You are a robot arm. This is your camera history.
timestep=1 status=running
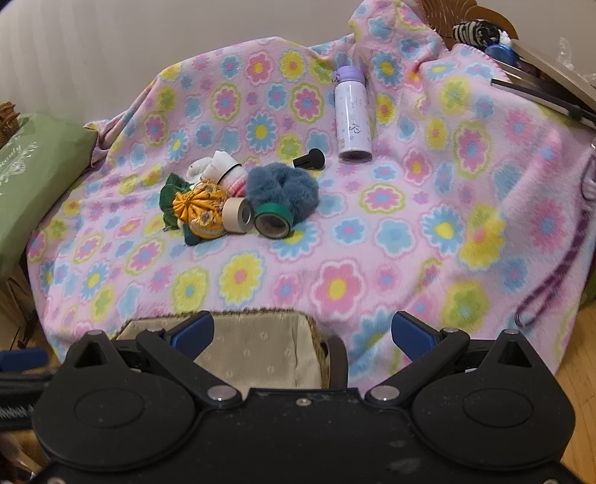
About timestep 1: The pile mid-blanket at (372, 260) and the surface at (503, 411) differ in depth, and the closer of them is the surface at (503, 411).
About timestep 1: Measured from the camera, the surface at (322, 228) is 36 cm away.
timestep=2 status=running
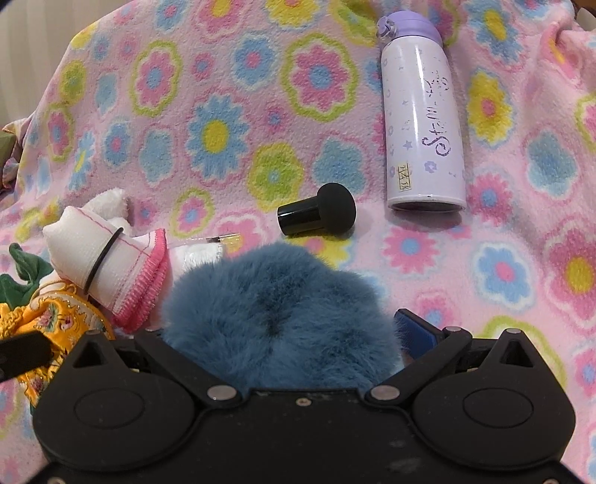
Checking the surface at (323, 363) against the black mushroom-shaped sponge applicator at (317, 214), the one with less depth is the surface at (323, 363).
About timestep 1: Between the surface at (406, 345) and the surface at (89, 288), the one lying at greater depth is the surface at (89, 288).
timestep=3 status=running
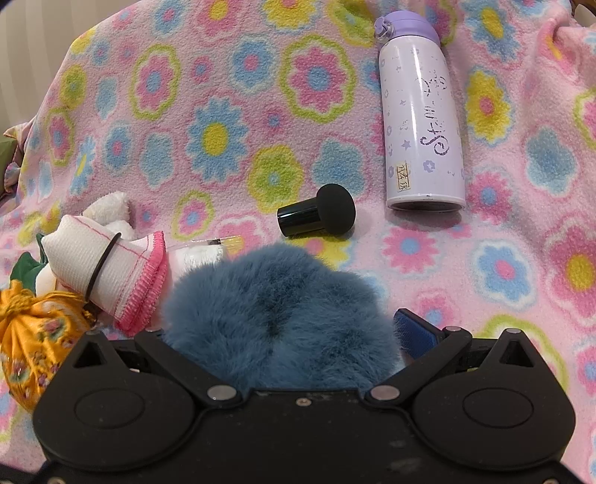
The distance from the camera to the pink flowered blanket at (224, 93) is 22 cm.
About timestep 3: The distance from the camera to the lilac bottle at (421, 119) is 17 cm.
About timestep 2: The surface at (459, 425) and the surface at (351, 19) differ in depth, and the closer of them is the surface at (459, 425).
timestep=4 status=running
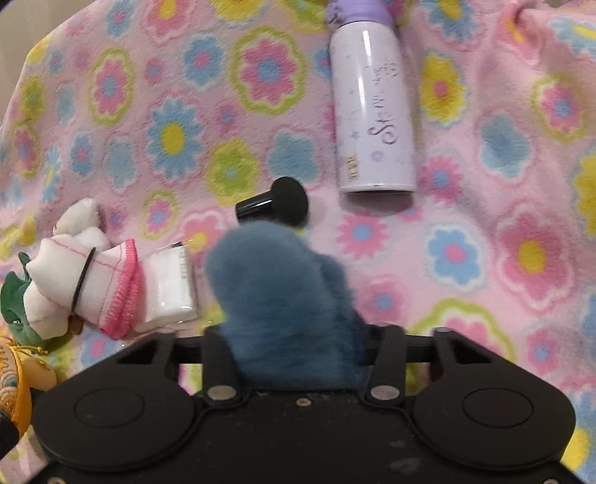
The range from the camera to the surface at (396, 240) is 19 cm.
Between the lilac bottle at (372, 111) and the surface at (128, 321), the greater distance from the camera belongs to the lilac bottle at (372, 111).
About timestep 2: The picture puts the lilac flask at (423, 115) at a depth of 17 cm.
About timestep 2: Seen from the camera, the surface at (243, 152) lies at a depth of 23 cm.
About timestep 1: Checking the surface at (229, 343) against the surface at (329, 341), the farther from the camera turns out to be the surface at (229, 343).
